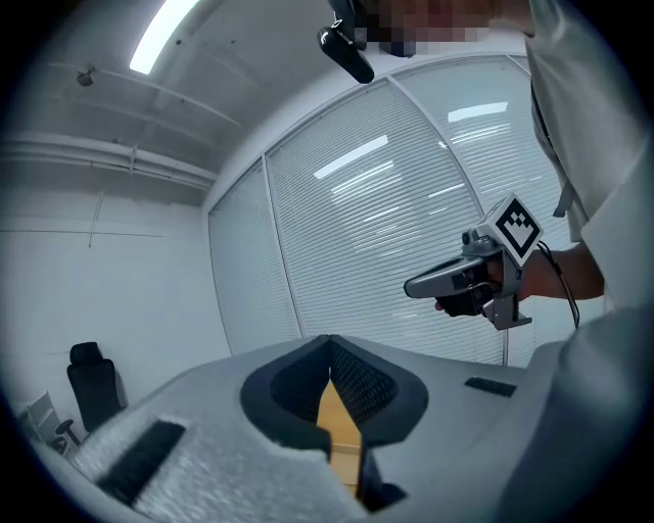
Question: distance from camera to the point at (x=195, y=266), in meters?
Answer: 1.472 meters

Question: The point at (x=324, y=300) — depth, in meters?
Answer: 0.859 meters

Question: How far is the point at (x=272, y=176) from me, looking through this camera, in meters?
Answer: 1.065 meters

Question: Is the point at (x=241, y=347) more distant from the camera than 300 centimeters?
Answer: No

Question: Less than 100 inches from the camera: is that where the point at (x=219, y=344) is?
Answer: Yes

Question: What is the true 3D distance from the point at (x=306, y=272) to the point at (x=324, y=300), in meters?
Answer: 0.202 meters

